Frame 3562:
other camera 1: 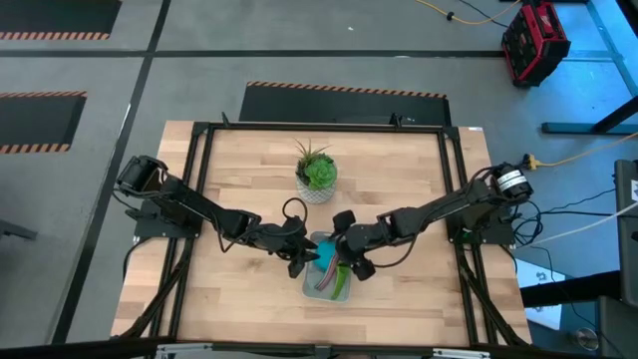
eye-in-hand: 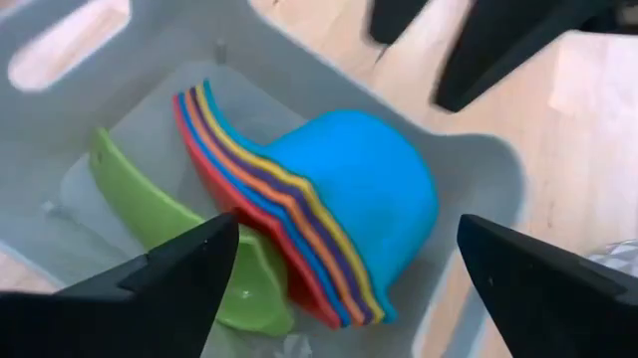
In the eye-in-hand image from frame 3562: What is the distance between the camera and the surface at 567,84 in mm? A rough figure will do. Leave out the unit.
283
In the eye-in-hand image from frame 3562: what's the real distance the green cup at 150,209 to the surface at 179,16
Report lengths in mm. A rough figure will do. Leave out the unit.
110
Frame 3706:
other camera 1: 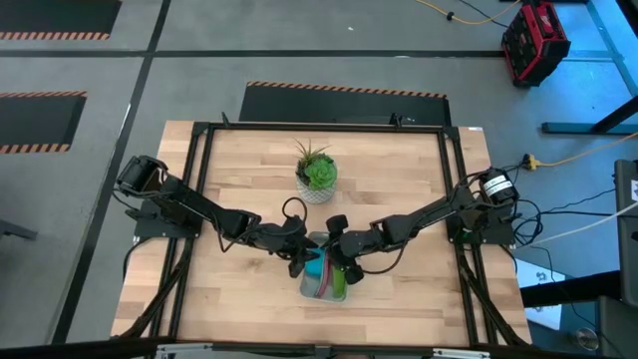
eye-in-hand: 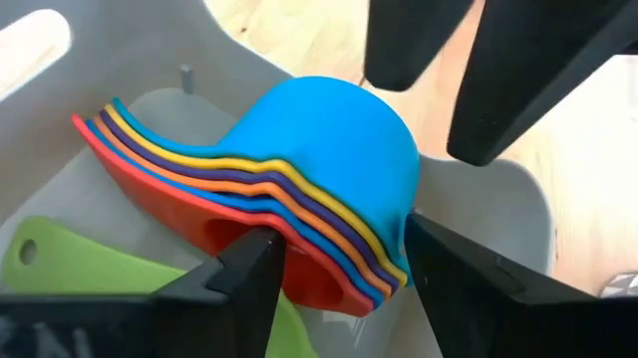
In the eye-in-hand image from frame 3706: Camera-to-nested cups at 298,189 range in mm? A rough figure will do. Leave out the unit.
90
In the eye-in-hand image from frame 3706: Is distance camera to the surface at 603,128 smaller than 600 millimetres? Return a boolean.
True
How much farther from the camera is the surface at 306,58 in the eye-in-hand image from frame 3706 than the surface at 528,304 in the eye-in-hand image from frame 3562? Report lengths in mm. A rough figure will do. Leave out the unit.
140
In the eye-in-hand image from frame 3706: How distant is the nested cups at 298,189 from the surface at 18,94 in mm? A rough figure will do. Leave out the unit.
112
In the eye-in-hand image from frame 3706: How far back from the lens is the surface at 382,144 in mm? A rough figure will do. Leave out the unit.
104
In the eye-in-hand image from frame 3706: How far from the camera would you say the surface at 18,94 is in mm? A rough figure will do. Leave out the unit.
117
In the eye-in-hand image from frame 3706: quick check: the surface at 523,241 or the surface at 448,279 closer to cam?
surface at 448,279
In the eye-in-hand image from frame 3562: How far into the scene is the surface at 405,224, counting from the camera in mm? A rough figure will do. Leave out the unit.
130
